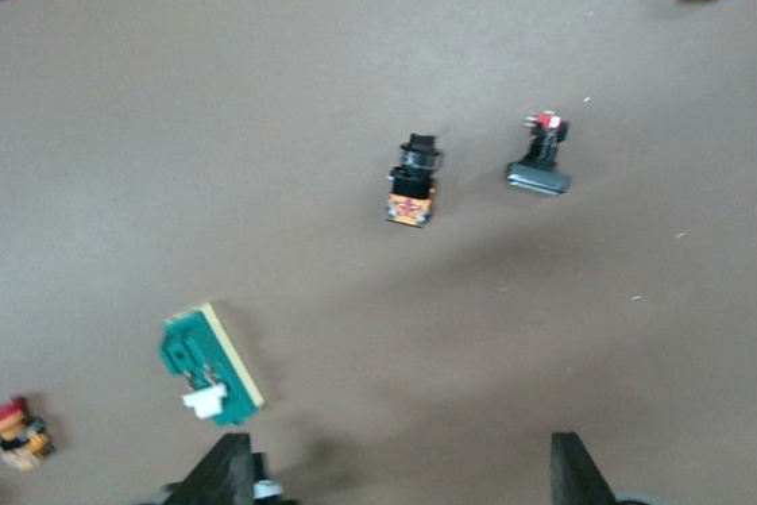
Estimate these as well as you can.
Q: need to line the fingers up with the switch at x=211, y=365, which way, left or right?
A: Looks like left.
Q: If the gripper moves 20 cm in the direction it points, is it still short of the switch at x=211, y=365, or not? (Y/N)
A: Y
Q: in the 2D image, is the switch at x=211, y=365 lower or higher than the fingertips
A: The switch at x=211, y=365 is higher in the 2D image.
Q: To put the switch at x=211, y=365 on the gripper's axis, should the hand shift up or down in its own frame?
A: It's down.
